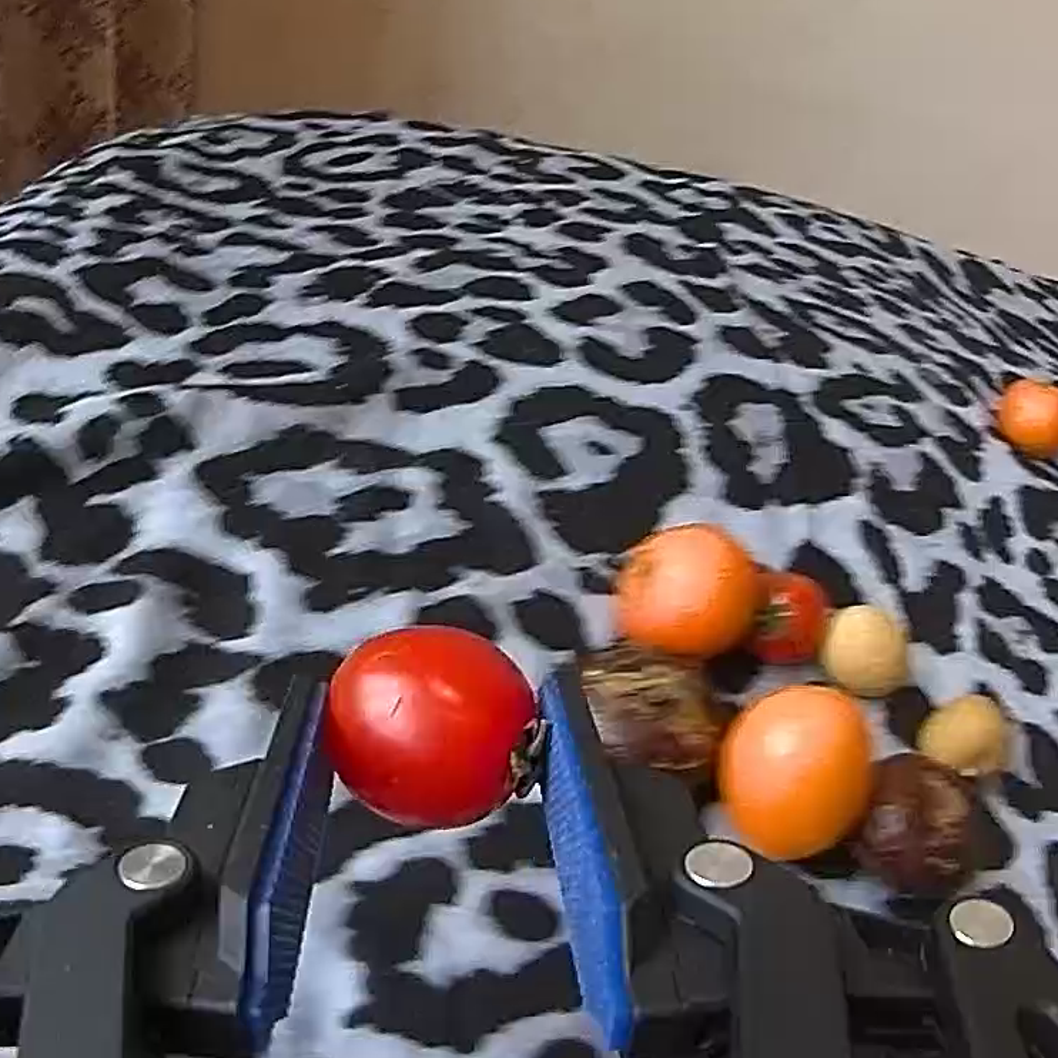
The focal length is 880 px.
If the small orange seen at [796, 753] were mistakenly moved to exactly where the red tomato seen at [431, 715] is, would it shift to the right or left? left
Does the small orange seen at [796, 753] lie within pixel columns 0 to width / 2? no
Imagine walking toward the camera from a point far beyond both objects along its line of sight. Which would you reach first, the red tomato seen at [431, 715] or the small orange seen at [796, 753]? the small orange
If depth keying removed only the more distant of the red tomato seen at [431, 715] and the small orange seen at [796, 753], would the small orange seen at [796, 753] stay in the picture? no
